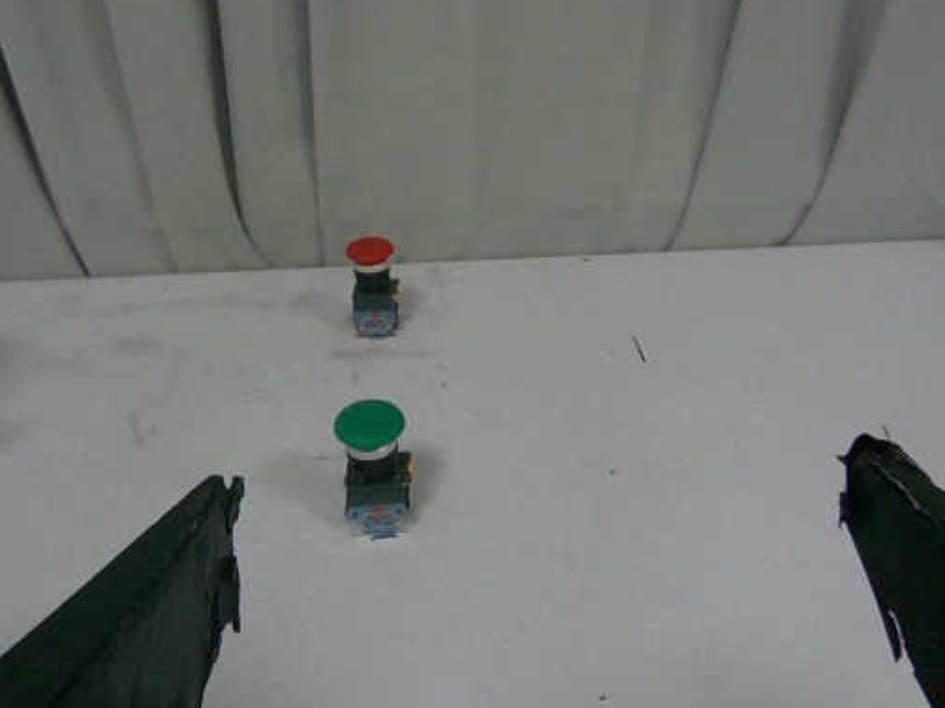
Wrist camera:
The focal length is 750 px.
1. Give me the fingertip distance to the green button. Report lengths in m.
0.318 meters
